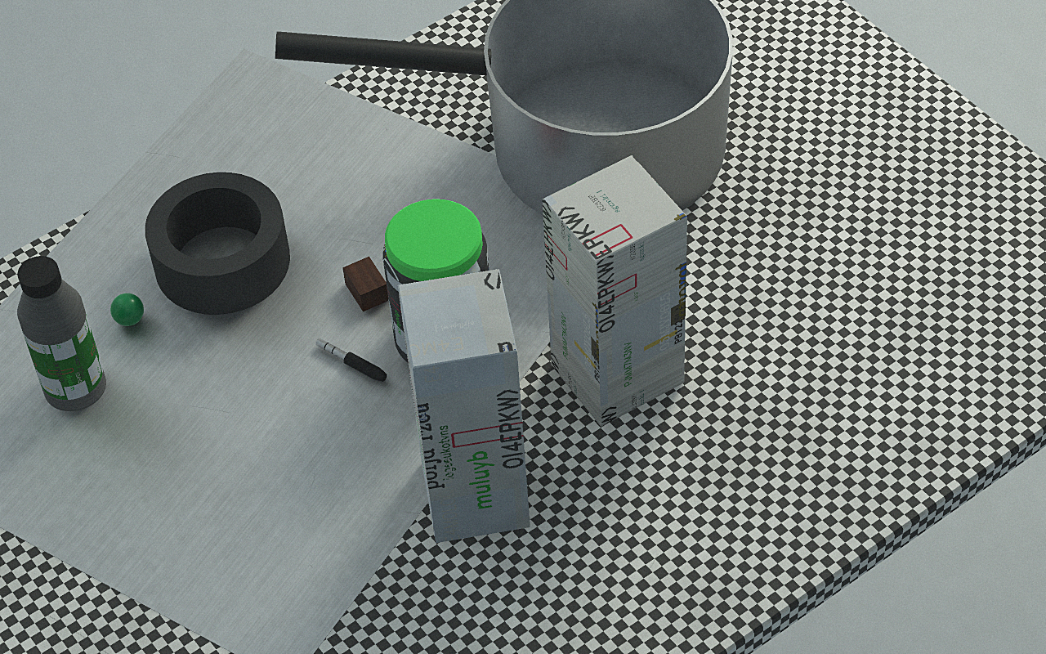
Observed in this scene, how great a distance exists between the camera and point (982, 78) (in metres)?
2.873

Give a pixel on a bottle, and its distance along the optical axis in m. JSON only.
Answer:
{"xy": [59, 337], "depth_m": 1.705}

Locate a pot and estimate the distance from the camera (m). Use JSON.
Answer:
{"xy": [582, 87], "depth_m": 1.963}

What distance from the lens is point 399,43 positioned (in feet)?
6.006

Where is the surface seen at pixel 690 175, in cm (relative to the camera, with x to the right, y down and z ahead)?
(13.5, -12.2, 184.7)

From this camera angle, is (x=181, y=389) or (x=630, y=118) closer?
(x=181, y=389)

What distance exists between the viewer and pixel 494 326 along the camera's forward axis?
153.7cm

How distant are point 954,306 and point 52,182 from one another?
1.391 metres

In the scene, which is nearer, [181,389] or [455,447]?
[455,447]

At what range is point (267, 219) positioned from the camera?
182.5 cm

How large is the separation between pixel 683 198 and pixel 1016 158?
28.3 cm

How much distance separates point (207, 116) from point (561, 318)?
433mm

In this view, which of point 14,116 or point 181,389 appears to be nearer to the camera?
point 181,389

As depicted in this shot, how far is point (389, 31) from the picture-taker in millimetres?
2973

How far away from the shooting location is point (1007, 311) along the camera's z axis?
1.796 m

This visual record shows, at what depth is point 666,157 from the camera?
1810mm

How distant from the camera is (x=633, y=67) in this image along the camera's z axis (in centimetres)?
197.6

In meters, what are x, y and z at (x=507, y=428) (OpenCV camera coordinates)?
(-0.010, 0.071, 1.588)

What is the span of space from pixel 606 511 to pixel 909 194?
397 millimetres
